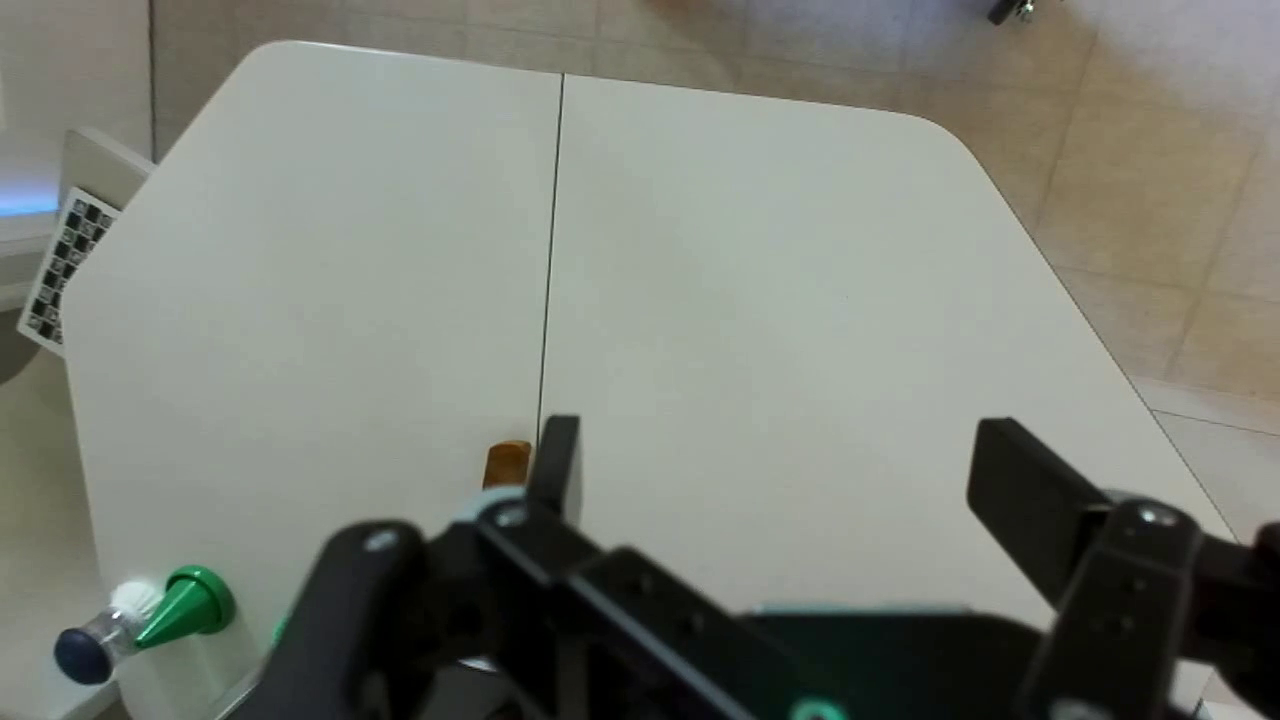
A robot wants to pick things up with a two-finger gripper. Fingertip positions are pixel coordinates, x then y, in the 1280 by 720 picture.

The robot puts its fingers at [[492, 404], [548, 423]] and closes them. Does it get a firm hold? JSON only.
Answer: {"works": false, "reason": "misses"}

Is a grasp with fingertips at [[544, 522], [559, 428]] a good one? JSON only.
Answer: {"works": false, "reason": "misses"}

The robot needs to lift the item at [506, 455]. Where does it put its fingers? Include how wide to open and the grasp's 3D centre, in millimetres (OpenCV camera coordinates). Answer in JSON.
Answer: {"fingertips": [[483, 448], [537, 469]], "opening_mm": 44, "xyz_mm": [-98, 71, 541]}

